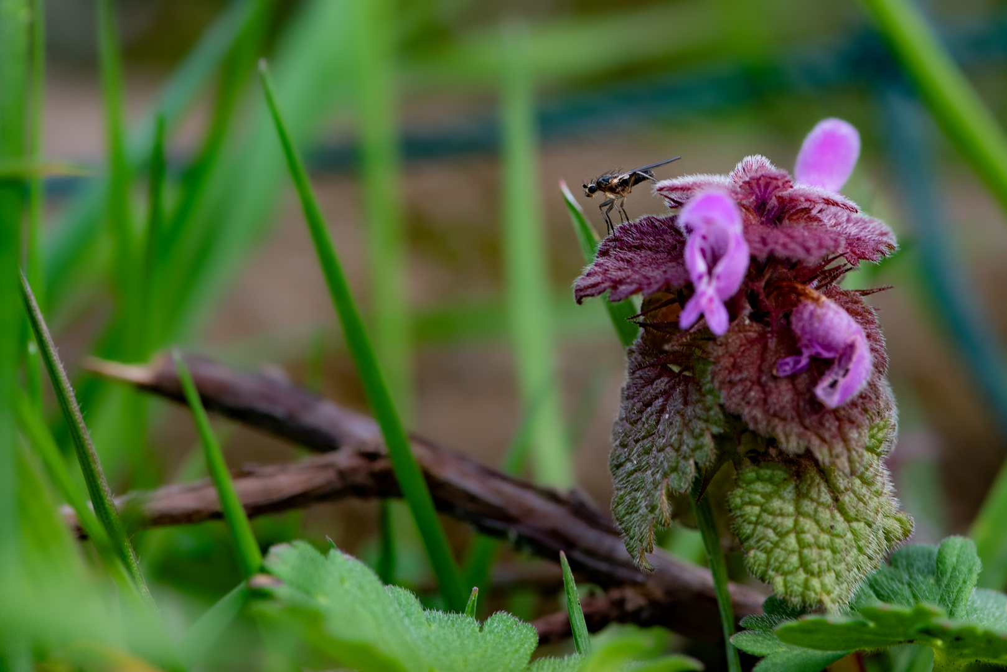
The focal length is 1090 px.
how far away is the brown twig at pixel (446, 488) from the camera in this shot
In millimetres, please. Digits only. 74
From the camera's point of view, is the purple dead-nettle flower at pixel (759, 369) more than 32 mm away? yep
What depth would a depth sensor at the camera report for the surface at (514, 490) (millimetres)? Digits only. 73
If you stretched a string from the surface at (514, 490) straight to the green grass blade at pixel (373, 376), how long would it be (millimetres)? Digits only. 12
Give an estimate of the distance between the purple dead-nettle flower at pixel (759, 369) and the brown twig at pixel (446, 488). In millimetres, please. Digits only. 27
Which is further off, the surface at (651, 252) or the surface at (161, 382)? surface at (161, 382)
